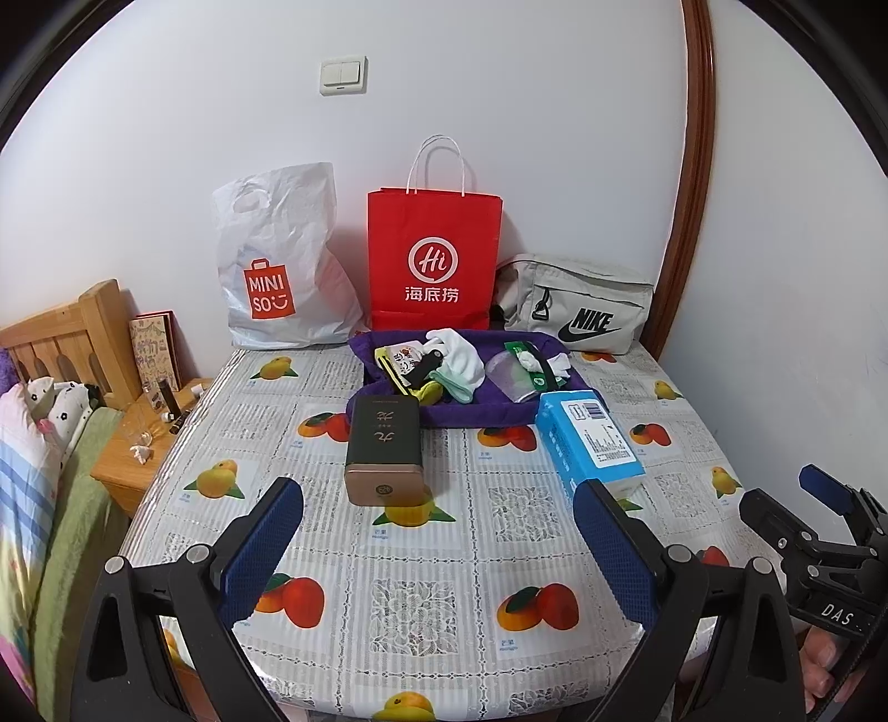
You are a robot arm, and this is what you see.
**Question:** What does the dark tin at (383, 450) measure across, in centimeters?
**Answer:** approx. 7.7 cm

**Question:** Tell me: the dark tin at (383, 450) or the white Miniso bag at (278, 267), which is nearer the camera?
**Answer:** the dark tin

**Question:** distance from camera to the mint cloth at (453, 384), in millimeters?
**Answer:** approx. 478 mm

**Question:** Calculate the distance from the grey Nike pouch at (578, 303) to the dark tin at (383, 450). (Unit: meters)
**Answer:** approx. 0.476 m

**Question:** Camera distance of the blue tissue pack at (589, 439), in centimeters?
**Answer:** approx. 38.3 cm

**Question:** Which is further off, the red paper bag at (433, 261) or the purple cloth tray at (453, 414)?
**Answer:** the red paper bag

